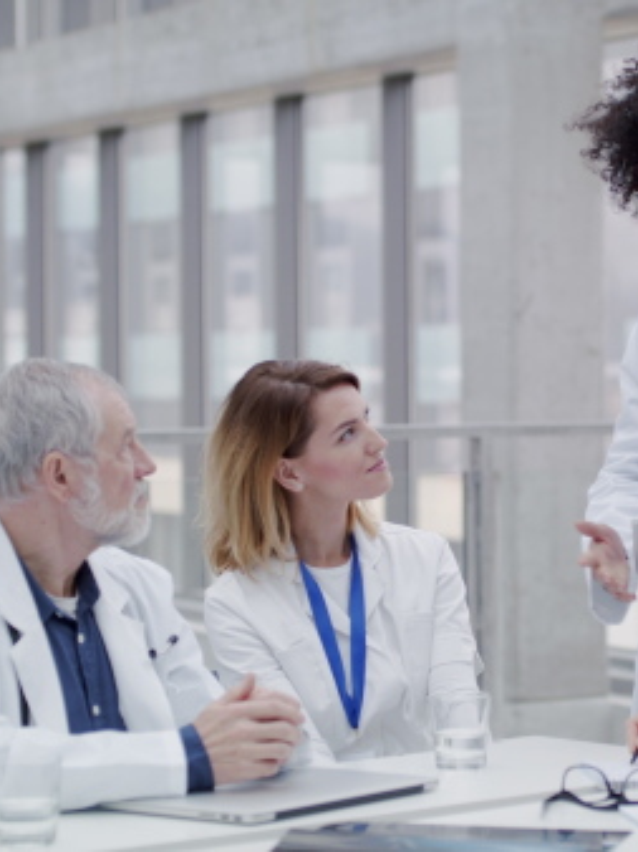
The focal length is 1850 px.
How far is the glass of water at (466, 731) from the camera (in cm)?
247.7
